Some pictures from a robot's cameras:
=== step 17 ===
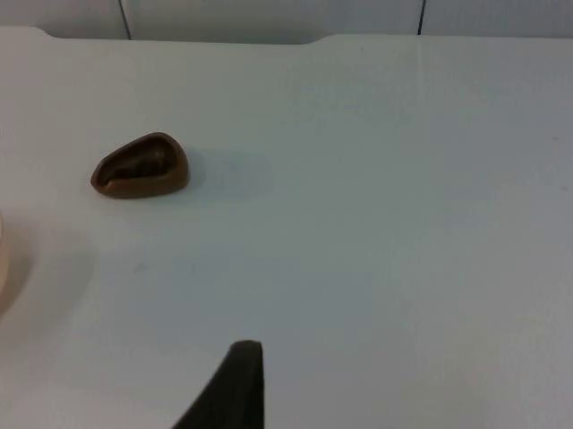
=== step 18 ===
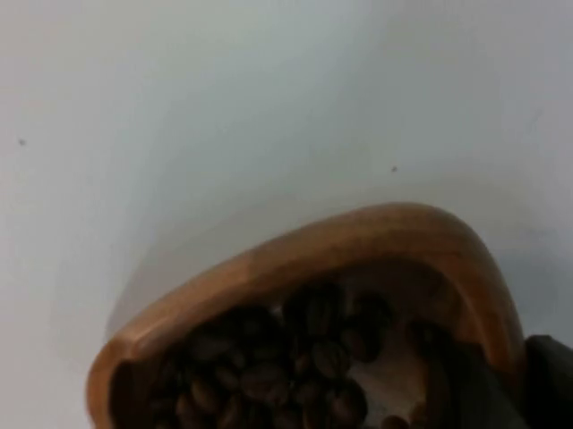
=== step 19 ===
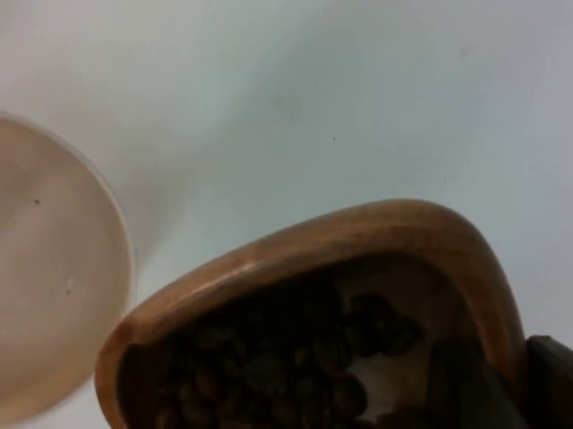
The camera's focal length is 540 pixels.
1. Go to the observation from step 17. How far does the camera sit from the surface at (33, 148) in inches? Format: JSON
{"result_in": 23.6}
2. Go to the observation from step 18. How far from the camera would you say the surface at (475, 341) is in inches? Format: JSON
{"result_in": 4.4}
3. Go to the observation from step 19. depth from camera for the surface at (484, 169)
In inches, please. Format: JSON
{"result_in": 16.1}
